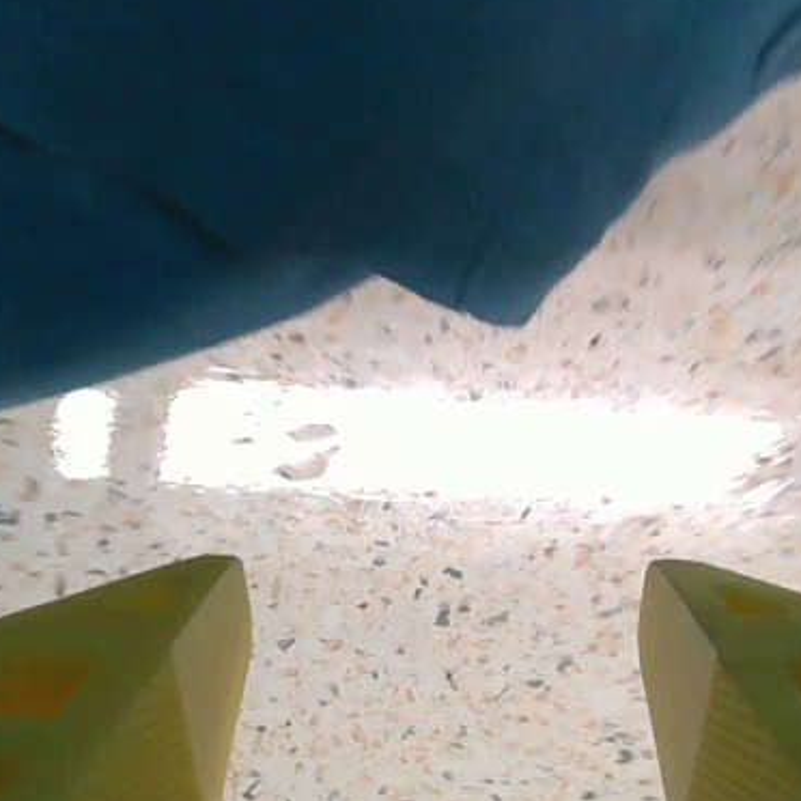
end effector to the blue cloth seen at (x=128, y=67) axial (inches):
2.6
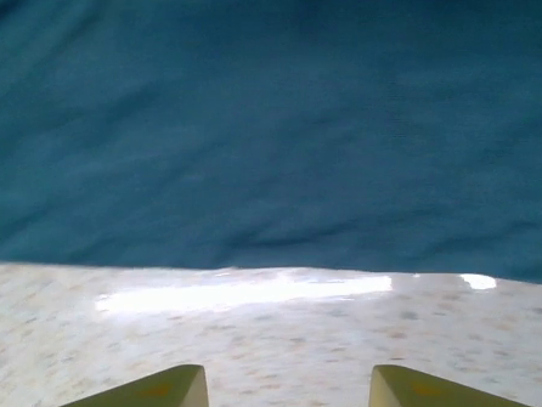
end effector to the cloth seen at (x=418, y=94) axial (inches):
3.6
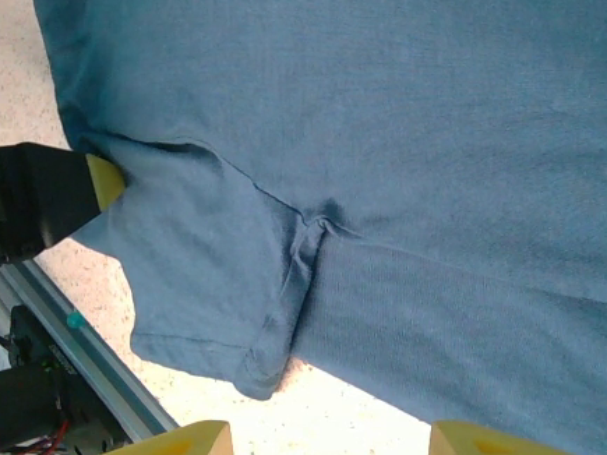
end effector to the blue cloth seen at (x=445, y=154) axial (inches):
5.4
